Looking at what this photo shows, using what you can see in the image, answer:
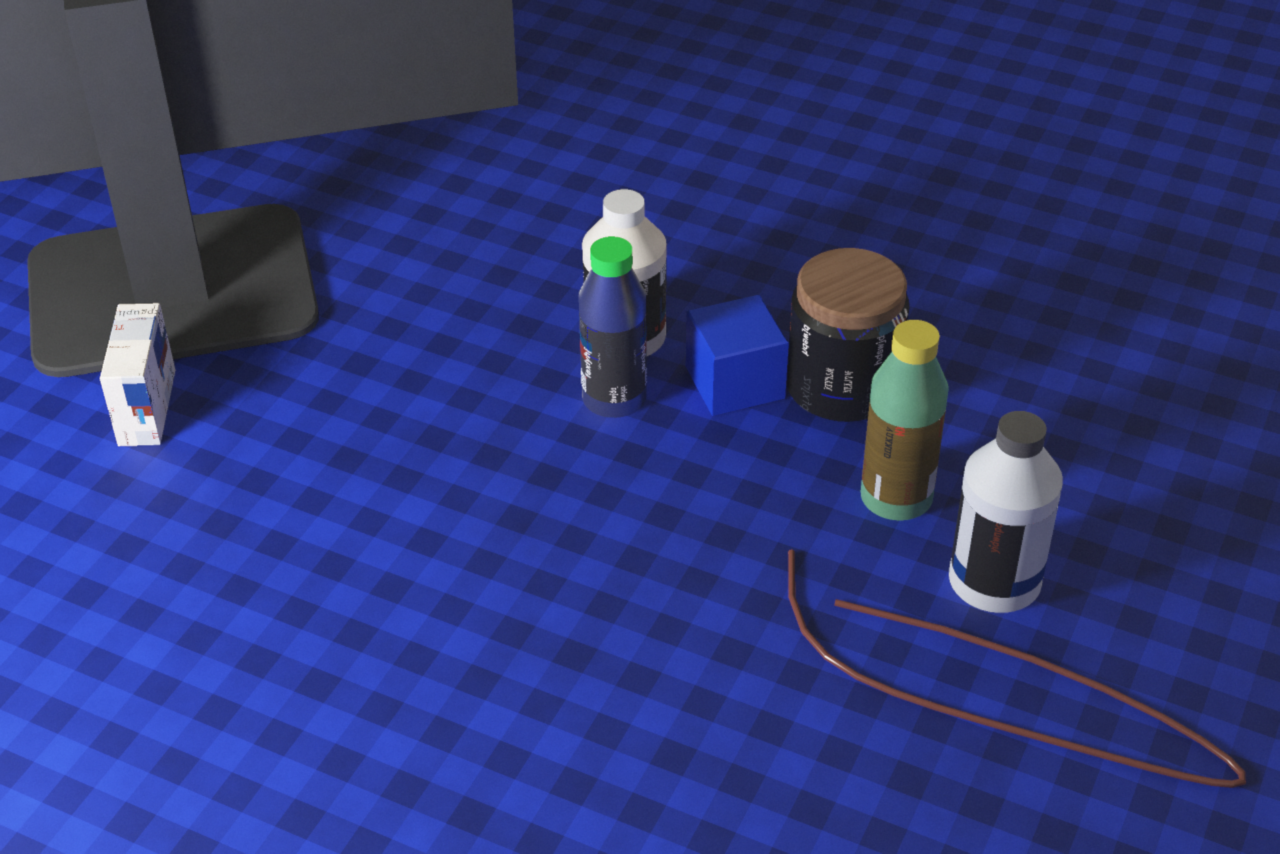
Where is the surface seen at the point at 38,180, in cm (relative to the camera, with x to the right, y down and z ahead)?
(-51.4, -21.1, 165.2)

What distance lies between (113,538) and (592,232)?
0.409 meters

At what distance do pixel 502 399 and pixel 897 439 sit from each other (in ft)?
1.031

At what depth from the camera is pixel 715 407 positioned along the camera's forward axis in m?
1.428

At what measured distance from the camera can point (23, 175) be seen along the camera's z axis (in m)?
1.434

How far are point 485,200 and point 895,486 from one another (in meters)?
0.484

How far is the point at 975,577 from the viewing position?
1.280 metres

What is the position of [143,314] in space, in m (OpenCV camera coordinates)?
(-0.364, -0.083, 1.418)

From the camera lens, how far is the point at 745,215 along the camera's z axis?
63.42 inches

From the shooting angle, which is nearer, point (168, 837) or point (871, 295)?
point (168, 837)

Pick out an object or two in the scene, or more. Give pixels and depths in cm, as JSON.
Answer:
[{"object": "bottle", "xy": [1006, 517], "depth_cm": 123.2}]

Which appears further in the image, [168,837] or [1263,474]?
[1263,474]

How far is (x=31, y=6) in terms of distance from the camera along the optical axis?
1345 millimetres

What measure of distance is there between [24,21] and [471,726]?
587 mm

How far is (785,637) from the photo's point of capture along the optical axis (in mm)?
1280

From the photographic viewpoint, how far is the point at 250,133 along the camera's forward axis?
4.784 ft

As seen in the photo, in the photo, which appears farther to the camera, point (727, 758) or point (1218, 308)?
point (1218, 308)

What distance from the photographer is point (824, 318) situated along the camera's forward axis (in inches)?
53.76
